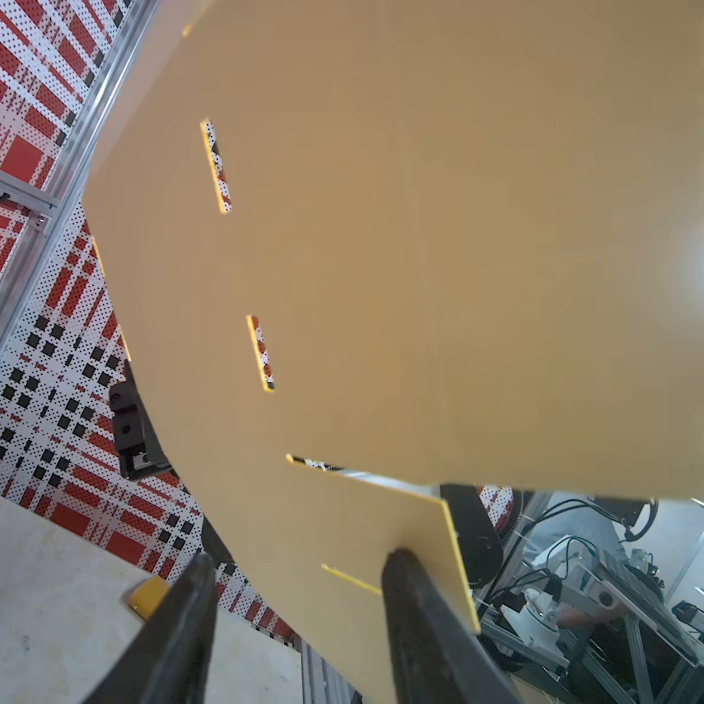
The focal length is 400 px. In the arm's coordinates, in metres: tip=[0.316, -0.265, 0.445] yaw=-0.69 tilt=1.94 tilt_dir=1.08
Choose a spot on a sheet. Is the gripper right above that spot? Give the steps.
Sheet: pixel (460, 275)
Spot straight below the gripper: (298, 577)
Offset right in the picture ~ -0.004 m
Offset up in the picture ~ -0.025 m, after correcting for the viewing angle (in raw pixels, the point is above the landing spot)
Picture right, in the arm's axes = (cos(yaw), sin(yaw)) = (cos(-0.69), sin(-0.69)) = (0.771, -0.637)
Picture up, in the arm's axes = (-sin(yaw), cos(yaw)) = (0.637, 0.771)
Move = offset right * picture right + offset up * picture up = -0.004 * (0.771, -0.637) + (-0.025) * (0.637, 0.771) = (-0.019, -0.017) m
New position = tip + move = (0.316, -0.265) + (-0.019, -0.017) = (0.297, -0.282) m
Distance to move = sqrt((-0.019)**2 + (-0.017)**2) = 0.025 m
Lined up (within 0.02 m)? 0.025 >= 0.02, so no
